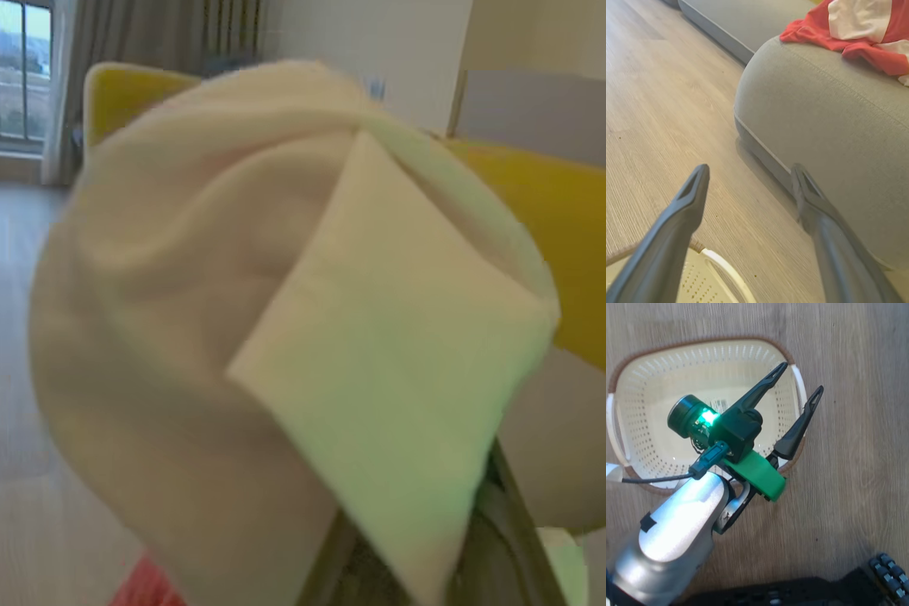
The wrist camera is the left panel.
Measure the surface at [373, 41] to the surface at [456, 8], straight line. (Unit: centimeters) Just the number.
56.3

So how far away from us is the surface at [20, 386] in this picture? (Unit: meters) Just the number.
1.454

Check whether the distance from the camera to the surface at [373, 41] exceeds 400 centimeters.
No

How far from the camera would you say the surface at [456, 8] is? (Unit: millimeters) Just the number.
2043

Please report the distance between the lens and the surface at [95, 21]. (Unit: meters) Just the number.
3.365

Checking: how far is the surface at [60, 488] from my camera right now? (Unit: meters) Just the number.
1.120

